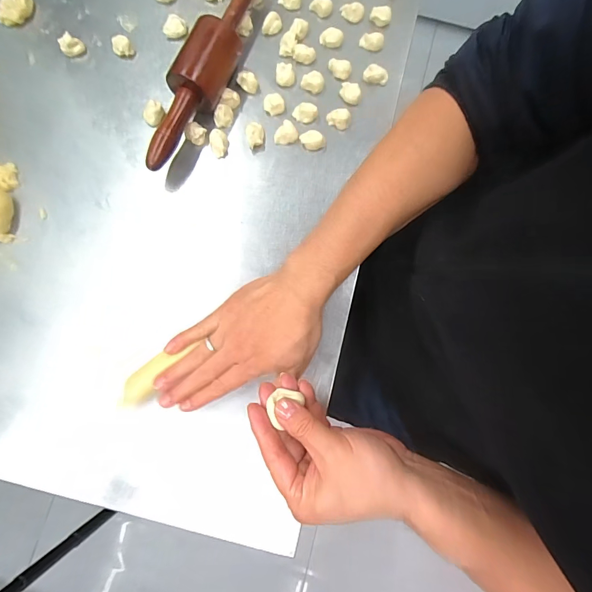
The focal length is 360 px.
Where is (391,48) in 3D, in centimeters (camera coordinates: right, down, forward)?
(12.8, -32.8, 45.8)

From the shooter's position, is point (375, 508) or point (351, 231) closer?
point (375, 508)

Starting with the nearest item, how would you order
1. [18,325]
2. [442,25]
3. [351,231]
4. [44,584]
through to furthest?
[351,231] → [18,325] → [44,584] → [442,25]

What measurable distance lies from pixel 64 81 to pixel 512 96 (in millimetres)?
528

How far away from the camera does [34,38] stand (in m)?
0.485

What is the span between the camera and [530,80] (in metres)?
0.250

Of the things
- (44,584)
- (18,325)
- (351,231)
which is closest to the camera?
(351,231)

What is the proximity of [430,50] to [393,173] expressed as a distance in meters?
1.561

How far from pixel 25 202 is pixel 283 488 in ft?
1.438

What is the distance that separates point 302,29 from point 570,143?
14.55 inches

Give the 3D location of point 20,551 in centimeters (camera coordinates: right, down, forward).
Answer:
(-82.5, 76.5, 116.6)

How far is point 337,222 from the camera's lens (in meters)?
0.329

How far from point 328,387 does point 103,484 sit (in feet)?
0.832

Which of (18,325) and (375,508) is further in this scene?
(18,325)

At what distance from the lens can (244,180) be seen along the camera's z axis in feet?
1.446

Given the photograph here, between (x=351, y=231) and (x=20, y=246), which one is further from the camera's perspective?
(x=20, y=246)

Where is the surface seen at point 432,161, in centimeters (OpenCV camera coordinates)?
(12.2, -12.0, 31.0)

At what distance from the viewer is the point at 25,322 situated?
0.423 metres

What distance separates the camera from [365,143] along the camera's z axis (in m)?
0.442

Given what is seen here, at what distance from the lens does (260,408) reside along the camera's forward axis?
1.018ft

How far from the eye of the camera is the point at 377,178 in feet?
1.056

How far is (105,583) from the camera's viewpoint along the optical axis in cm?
118.9

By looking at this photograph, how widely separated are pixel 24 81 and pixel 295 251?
0.444 meters
